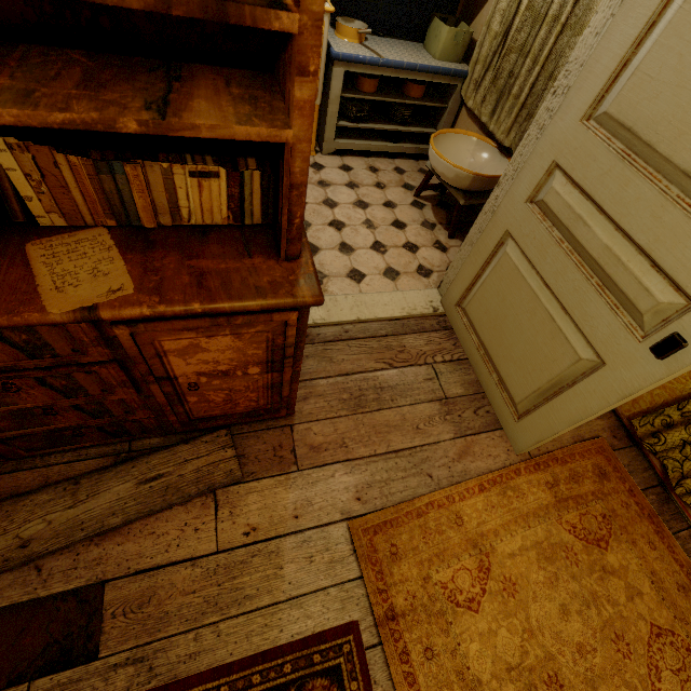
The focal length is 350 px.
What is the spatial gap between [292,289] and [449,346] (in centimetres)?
153

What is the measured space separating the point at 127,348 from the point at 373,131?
3465 mm

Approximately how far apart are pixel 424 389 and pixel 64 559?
1820mm

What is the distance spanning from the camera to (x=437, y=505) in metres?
1.69

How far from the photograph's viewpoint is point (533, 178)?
162 cm

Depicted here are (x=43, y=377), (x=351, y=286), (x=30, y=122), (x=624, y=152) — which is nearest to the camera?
(x=30, y=122)

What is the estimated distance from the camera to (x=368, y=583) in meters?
1.46

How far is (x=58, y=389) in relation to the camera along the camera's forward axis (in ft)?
3.76

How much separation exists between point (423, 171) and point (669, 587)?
359 cm

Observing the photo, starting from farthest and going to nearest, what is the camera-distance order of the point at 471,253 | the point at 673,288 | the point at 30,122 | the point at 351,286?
the point at 351,286 > the point at 471,253 > the point at 673,288 > the point at 30,122

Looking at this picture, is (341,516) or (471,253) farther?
(471,253)

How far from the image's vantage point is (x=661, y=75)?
3.66 ft

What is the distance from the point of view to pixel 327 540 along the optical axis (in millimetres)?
1537

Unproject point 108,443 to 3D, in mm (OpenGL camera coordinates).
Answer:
(-1087, -448, -1585)

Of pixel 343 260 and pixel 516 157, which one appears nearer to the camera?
pixel 516 157

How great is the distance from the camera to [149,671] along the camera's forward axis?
1.21 meters

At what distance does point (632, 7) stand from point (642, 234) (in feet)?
2.51

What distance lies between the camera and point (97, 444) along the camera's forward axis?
5.14ft

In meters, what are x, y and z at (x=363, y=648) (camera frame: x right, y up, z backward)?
(0.07, -1.18, -1.34)

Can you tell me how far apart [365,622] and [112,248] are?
1.64 m

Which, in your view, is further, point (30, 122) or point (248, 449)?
point (248, 449)

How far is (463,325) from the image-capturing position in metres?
2.24

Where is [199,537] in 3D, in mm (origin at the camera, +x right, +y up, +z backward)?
(-617, -808, -1457)
